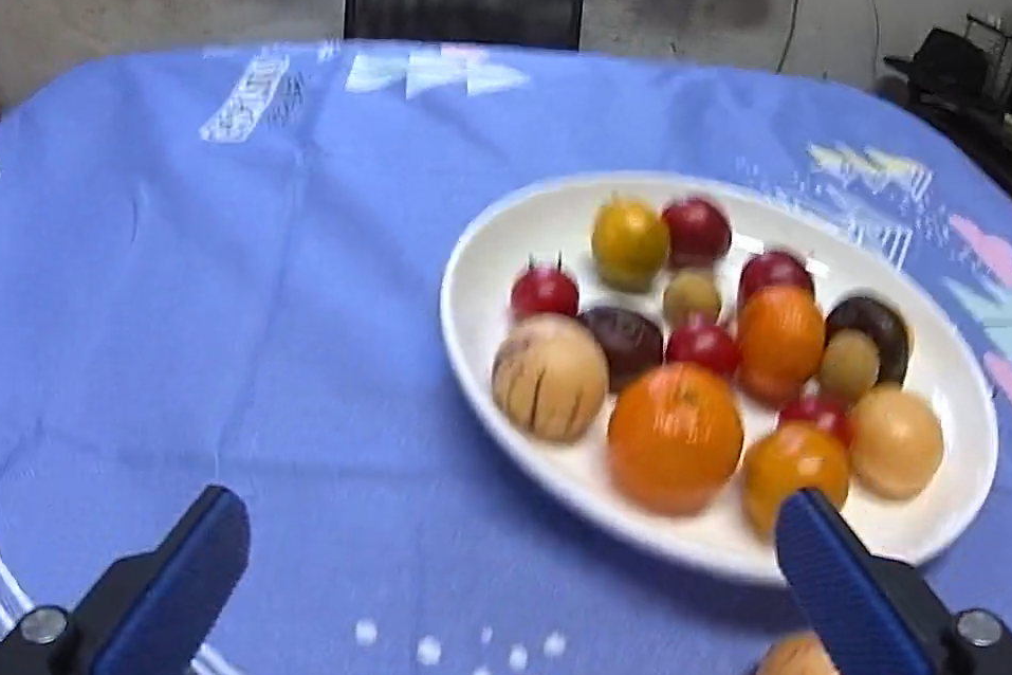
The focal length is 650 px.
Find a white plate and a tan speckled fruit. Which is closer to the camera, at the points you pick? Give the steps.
White plate: pixel (541, 221), depth: about 32.2 cm
Tan speckled fruit: pixel (548, 369), depth: about 21.6 cm
Comparison: 21.6 < 32.2
Closer: tan speckled fruit
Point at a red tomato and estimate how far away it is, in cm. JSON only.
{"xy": [700, 341], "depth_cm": 25.0}
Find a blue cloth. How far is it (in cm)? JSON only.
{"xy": [178, 278], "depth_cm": 28.6}
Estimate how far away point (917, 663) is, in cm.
6.0
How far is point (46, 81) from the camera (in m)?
1.14
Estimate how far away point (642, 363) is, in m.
0.25
